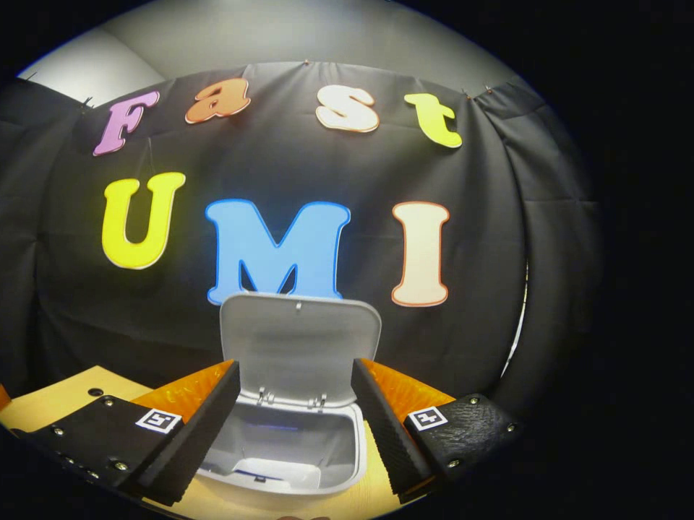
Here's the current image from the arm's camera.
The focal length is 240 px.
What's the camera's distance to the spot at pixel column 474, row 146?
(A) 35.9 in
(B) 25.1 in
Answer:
(B) 25.1 in
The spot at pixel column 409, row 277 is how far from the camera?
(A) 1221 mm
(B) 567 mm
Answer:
(B) 567 mm
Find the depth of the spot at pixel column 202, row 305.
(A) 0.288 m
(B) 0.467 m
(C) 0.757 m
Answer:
(B) 0.467 m
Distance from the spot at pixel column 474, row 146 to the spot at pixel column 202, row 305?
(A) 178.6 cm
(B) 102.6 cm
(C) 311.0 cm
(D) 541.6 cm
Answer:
(B) 102.6 cm
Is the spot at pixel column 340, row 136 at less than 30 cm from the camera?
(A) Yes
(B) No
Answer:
(B) No
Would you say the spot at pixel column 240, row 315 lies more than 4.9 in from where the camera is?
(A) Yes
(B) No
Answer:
(A) Yes
